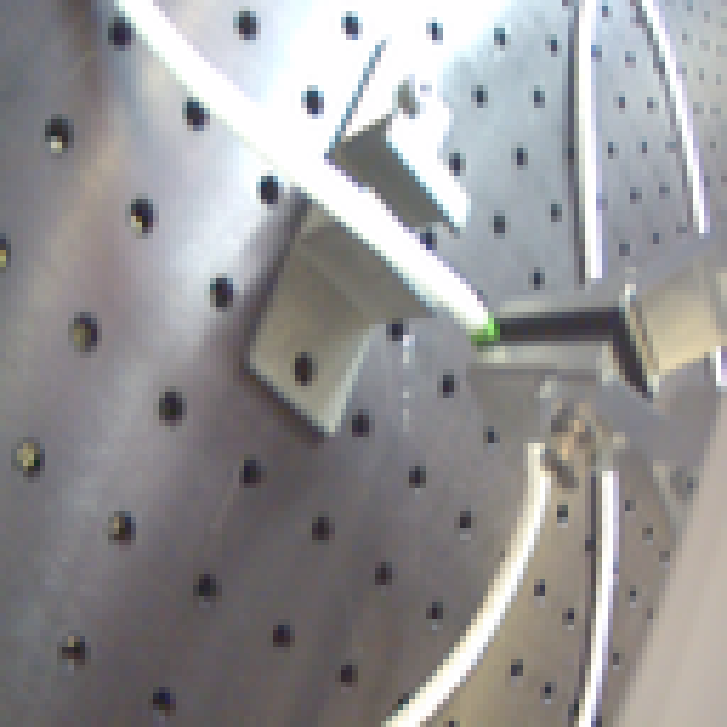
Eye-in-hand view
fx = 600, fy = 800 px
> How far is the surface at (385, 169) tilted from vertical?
4 degrees.
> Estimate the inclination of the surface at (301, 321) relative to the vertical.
89 degrees.
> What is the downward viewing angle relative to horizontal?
54 degrees.
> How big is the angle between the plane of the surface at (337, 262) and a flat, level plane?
87 degrees.
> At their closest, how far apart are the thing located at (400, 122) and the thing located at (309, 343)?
1 centimetre.
